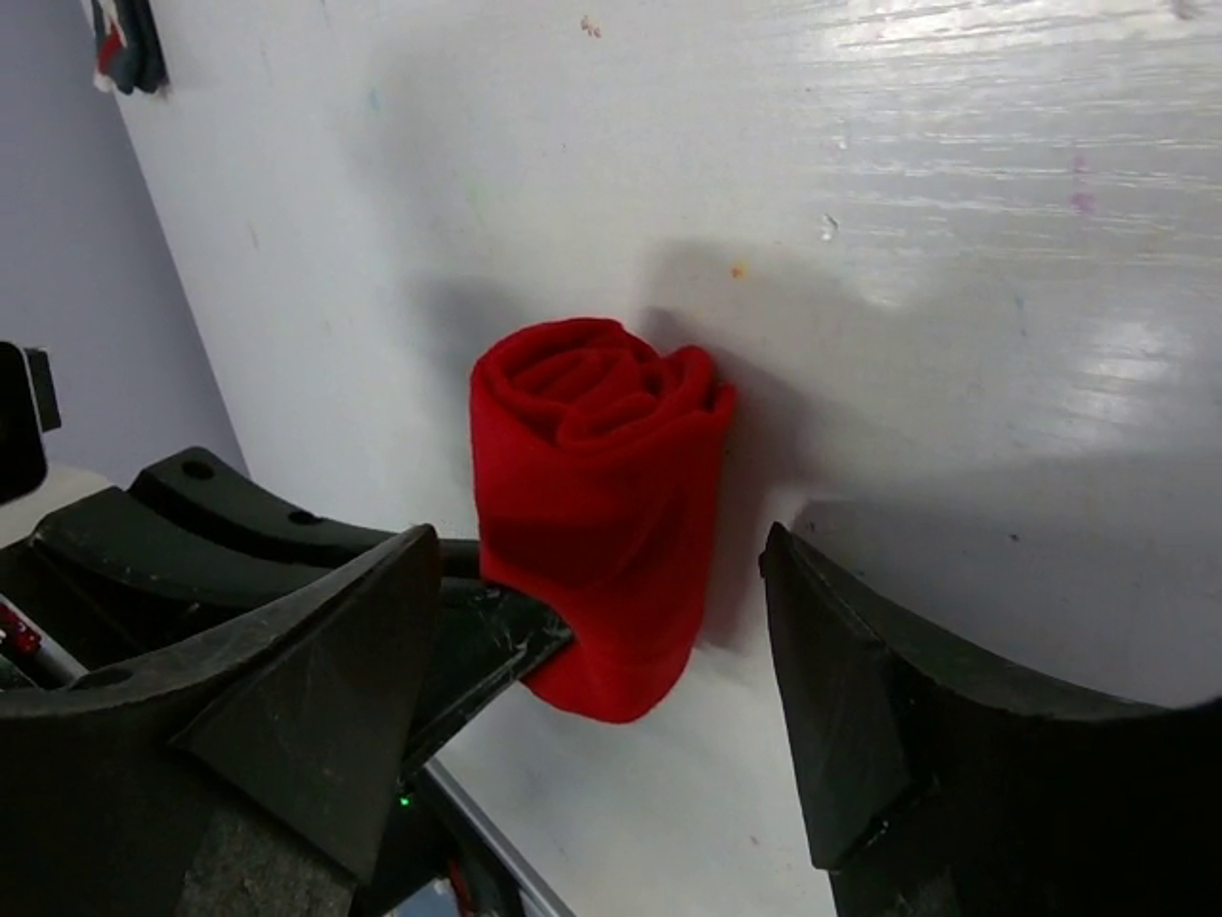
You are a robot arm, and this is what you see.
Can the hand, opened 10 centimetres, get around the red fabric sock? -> yes
